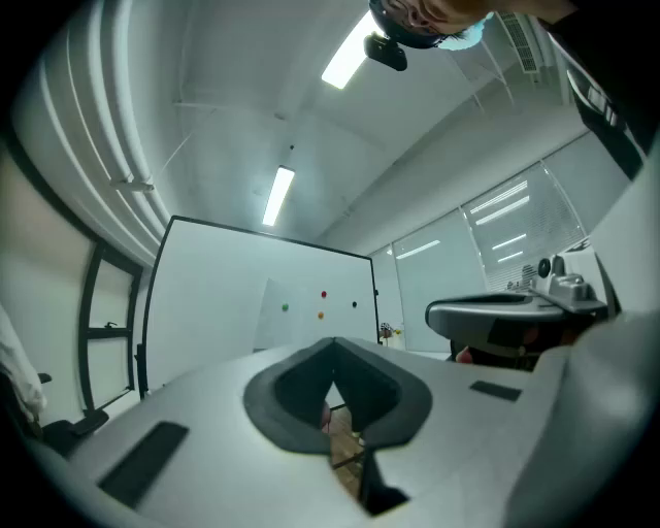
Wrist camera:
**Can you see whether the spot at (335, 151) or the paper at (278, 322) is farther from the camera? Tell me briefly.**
The spot at (335, 151) is the farther one.

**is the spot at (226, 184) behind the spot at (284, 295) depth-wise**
yes

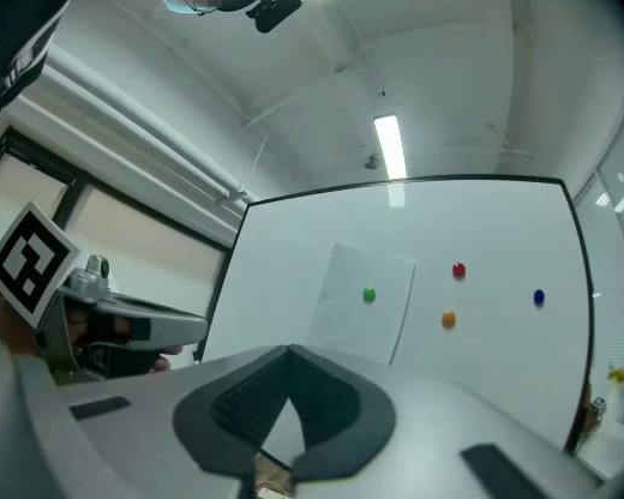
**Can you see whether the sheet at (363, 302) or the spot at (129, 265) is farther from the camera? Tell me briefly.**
The spot at (129, 265) is the farther one.

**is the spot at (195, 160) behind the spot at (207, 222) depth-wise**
no

